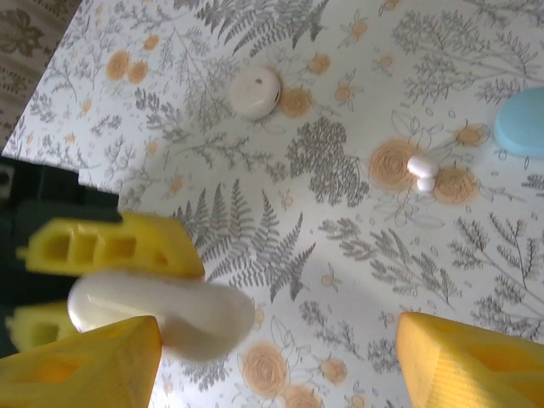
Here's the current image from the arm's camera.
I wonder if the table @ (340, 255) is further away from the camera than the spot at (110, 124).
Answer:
No
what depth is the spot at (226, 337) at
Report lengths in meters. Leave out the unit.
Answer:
0.102
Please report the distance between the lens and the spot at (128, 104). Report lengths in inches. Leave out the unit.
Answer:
15.5
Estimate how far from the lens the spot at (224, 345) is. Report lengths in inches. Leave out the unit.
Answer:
4.0
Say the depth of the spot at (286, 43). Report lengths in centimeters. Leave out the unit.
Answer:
31.5
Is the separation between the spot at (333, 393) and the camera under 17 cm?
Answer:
No
